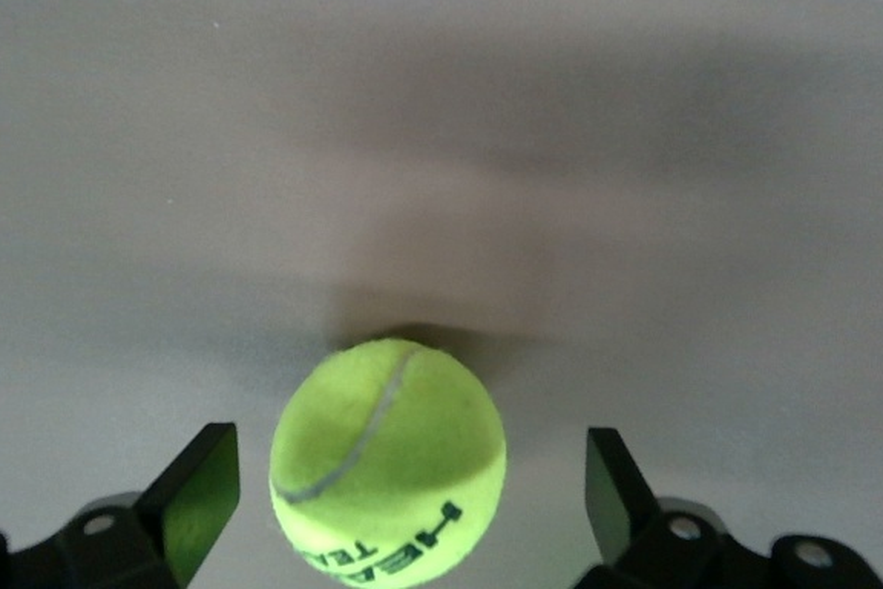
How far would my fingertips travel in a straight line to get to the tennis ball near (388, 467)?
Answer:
~0.025 metres
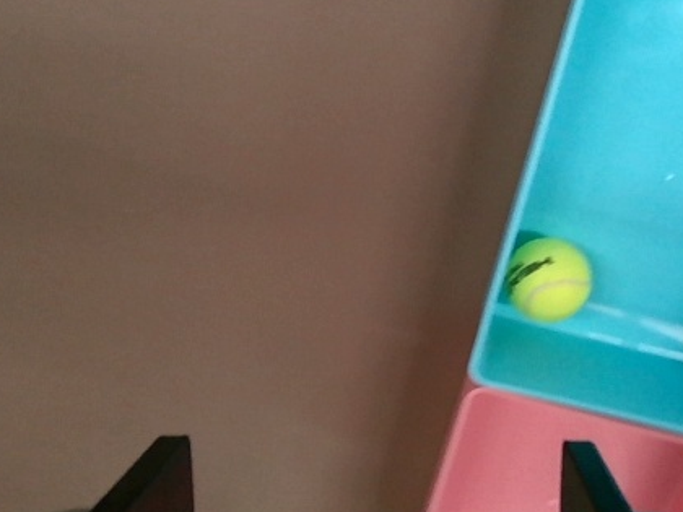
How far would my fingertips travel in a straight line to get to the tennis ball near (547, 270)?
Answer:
~0.323 metres
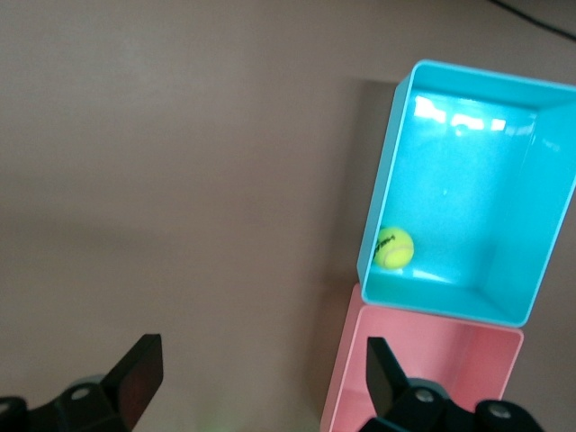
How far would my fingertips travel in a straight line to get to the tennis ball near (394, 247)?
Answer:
~0.383 metres
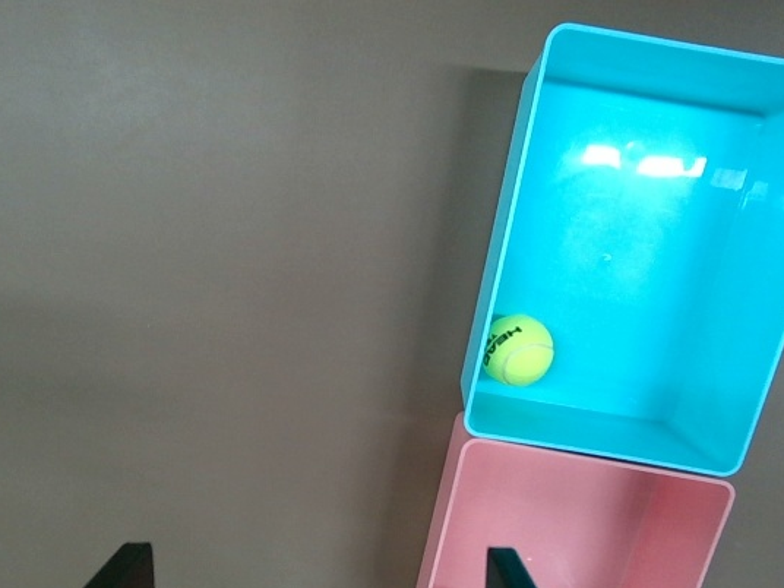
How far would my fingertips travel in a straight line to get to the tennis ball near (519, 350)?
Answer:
~0.374 metres
